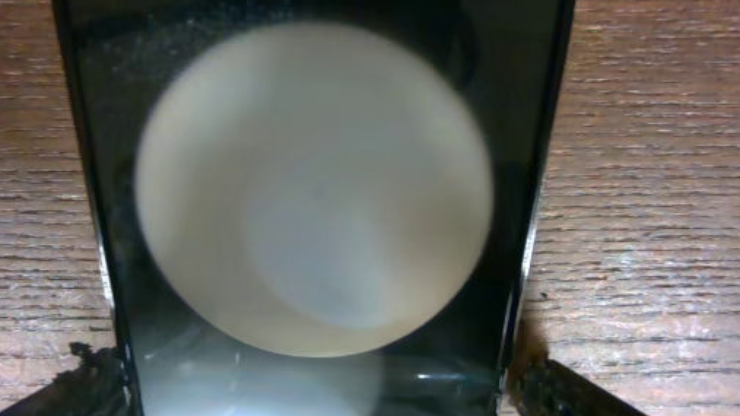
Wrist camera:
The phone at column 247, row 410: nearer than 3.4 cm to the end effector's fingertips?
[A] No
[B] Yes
[B]

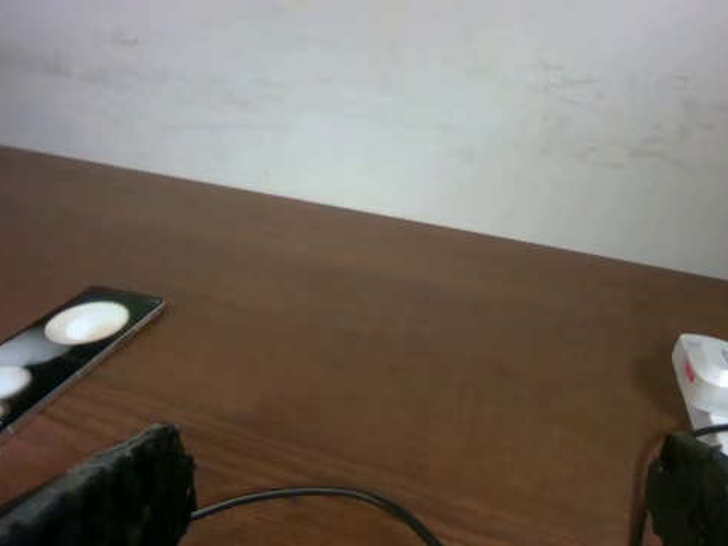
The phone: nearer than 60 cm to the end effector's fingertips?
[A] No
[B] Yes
[B]

